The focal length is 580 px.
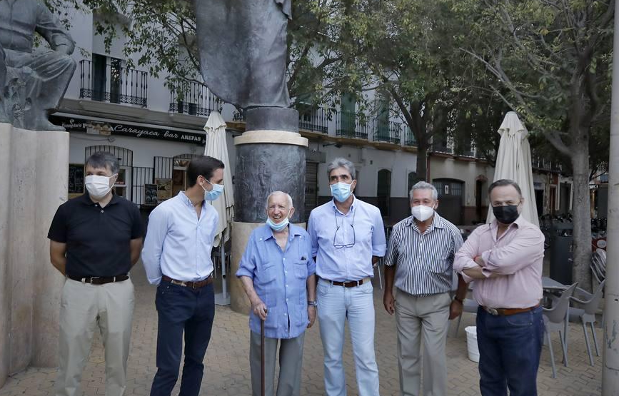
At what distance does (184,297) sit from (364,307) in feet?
4.13

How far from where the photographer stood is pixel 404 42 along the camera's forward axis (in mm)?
11248

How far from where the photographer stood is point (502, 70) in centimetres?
892

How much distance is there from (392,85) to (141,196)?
8.76 metres

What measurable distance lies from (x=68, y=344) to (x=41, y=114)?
101 inches

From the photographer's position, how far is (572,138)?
26.9ft

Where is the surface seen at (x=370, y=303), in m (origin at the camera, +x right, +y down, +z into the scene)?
(0.42, 0.74, 4.08)

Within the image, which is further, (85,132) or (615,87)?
(85,132)

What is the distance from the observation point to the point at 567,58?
26.9 ft

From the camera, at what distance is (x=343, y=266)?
399cm

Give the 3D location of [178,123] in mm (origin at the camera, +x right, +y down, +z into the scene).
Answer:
(-4271, -2416, 18653)

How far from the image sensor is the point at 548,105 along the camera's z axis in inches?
333

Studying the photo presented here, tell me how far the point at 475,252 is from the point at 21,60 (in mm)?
4142

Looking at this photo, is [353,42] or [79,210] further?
[353,42]

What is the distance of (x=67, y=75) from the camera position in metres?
5.35

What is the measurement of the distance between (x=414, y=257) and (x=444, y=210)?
87.7 feet

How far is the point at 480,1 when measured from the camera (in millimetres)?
8544

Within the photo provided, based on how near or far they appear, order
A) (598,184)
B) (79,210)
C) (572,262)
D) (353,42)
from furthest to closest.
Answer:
(598,184), (353,42), (572,262), (79,210)

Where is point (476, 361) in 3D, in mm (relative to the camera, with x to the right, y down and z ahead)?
(1678, 1642, 5892)

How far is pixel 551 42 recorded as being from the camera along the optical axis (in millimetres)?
9134

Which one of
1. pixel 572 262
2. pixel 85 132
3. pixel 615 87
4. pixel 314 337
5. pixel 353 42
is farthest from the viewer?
pixel 85 132

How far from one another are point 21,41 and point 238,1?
3.19 meters

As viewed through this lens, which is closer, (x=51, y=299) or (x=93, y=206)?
(x=93, y=206)
